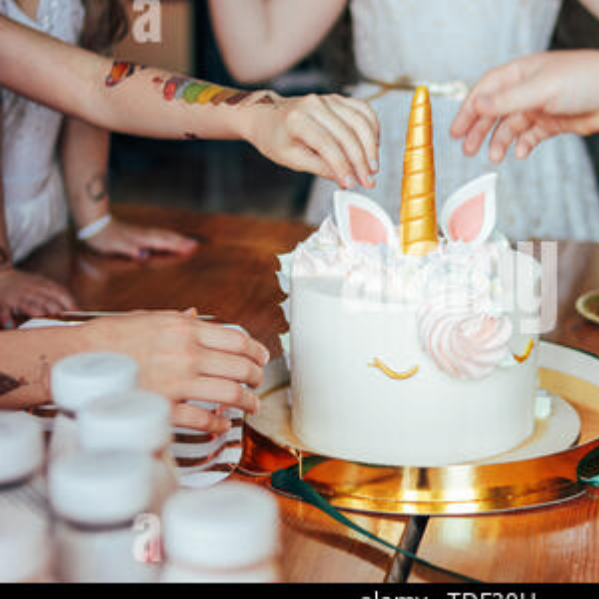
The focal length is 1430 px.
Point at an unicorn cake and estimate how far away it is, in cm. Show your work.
Position in the image: (412, 324)
Edges: (408, 464), (420, 88)
Size in pixels = √((420 − 408)² + (464 − 88)²) = 376 px
Actual size ≈ 27.1 cm
Distance = focal length × actual size ÷ size in pixels = 1430 × 27.1 ÷ 376 = 103.1 cm
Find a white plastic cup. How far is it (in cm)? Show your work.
Position in the image: (100, 516)
Edges: (98, 454), (104, 582)
Size in pixels = √((104 − 98)² + (582 − 454)²) = 128 px
Actual size ≈ 6.5 cm
Distance = focal length × actual size ÷ size in pixels = 1430 × 6.5 ÷ 128 = 72.6 cm
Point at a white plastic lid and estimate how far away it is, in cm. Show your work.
Position in the image: (220, 526)
Edges: (162, 530), (278, 522)
Size in pixels = √((278 − 162)² + (530 − 522)²) = 116 px
Actual size ≈ 5.9 cm
Distance = focal length × actual size ÷ size in pixels = 1430 × 5.9 ÷ 116 = 72.7 cm
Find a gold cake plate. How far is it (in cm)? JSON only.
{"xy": [464, 482], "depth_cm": 99.0}
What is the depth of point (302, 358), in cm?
105.2
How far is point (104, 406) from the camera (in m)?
0.750
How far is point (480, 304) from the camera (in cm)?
100.1
